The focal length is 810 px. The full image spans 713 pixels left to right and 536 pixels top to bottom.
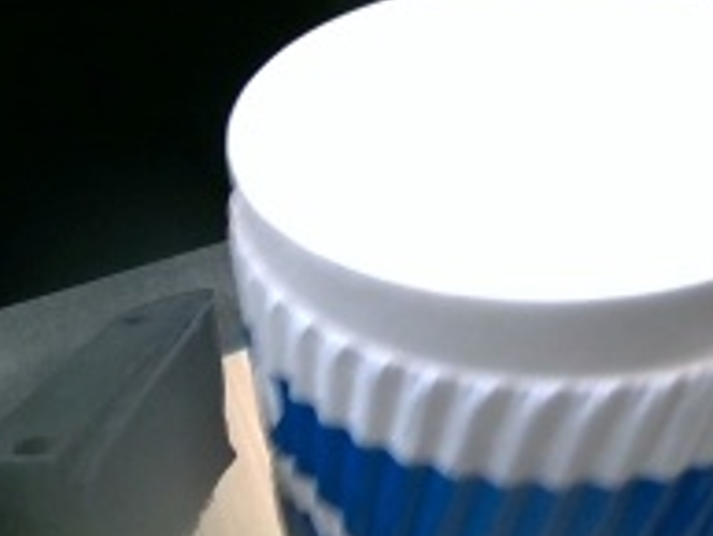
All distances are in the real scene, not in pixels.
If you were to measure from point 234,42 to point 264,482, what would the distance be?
552mm

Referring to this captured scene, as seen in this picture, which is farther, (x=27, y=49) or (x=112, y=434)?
(x=27, y=49)

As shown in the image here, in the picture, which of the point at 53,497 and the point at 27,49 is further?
the point at 27,49

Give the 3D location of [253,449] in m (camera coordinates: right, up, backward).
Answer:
(-0.065, -0.117, -0.529)

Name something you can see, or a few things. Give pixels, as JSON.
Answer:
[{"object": "top cup", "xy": [559, 397]}]

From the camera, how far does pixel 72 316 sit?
174.2 cm

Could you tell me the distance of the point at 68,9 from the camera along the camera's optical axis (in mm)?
844

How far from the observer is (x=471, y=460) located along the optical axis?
2.37 inches

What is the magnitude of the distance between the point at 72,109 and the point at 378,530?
903 millimetres

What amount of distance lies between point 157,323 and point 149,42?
845mm

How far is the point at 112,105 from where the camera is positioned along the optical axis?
0.907 meters

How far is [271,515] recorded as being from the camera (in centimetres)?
48.9

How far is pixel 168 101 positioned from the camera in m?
0.921

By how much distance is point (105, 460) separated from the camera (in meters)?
0.071

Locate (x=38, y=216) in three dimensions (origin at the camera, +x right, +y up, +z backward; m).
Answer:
(-0.354, 0.058, -0.955)

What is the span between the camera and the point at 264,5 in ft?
2.891
